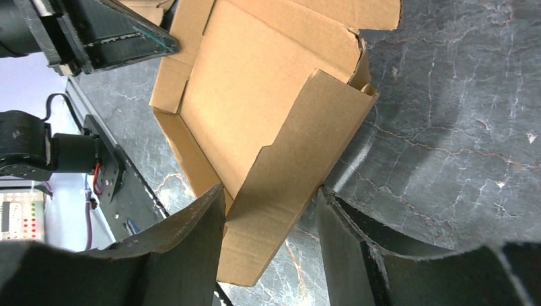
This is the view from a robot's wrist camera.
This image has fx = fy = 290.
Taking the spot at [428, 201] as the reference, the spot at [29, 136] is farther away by 9.4 inches.
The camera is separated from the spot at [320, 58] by 6.7 inches.
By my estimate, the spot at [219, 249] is 5.0 inches from the camera.
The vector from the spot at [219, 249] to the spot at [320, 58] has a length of 4.6 inches.
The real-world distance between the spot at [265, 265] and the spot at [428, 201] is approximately 3.7 inches.
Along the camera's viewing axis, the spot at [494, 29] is 5.5 inches out.
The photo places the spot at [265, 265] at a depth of 6.3 inches.
